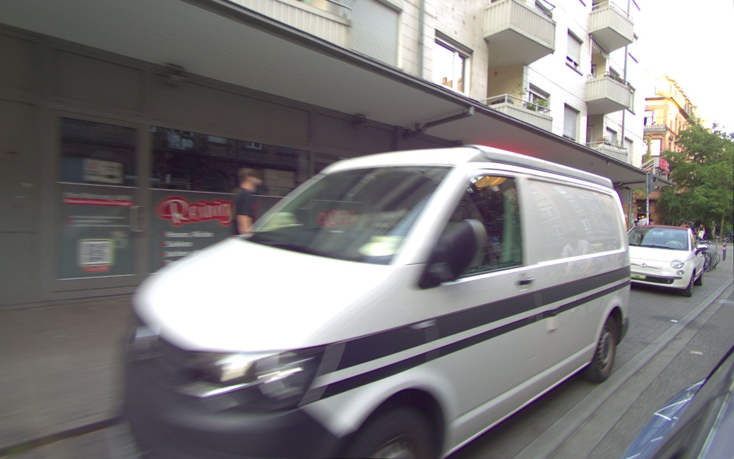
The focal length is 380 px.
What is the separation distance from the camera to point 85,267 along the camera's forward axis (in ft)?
17.2

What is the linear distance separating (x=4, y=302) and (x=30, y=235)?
0.84 metres

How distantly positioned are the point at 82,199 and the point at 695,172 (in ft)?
186

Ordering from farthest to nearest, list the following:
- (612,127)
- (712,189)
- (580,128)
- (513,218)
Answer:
(712,189) → (612,127) → (580,128) → (513,218)

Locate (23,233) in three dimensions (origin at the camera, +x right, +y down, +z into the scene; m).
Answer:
(-4.30, 0.10, 4.81)

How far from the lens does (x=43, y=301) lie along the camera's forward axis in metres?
4.95

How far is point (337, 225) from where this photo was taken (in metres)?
2.31

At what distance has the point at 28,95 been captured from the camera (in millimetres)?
4798

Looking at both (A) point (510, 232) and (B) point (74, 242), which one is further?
(B) point (74, 242)

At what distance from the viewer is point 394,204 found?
2.05m

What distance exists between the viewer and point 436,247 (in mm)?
2852

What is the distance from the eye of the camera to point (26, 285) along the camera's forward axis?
482 cm

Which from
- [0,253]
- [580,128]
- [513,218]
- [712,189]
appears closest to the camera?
[513,218]

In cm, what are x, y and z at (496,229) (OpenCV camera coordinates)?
(88, 3, 248)

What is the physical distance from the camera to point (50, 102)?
16.1 feet

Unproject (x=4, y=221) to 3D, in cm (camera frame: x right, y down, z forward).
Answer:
(-443, -4, 470)

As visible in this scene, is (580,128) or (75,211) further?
(580,128)

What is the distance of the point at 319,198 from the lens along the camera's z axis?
3196 mm

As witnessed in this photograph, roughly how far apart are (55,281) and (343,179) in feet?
14.4

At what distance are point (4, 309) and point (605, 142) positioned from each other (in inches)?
733

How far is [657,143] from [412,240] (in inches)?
2078

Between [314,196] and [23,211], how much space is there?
4.24m

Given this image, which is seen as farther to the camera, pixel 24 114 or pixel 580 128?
pixel 580 128
